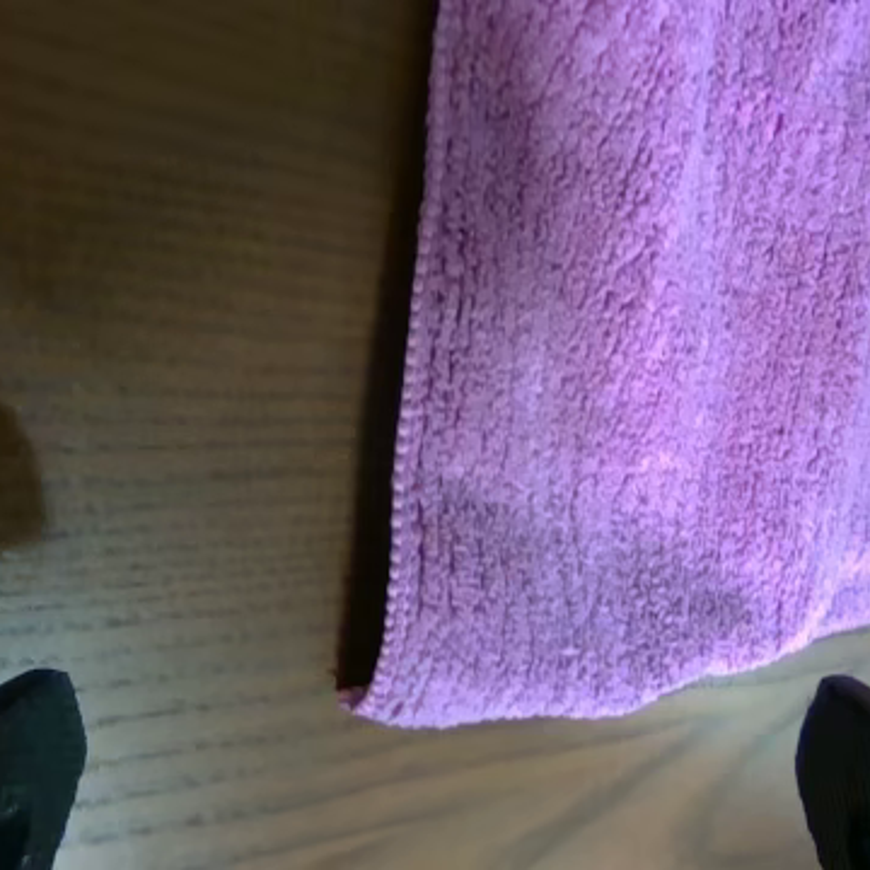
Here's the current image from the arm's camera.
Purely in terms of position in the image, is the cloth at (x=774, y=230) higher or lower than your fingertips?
Higher.
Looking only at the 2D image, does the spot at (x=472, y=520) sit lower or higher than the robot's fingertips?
Higher.
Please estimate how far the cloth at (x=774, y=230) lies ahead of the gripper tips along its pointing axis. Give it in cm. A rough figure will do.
11 cm.
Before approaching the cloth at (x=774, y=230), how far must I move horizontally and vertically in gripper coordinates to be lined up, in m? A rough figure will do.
0.08 m right; 0.04 m up.
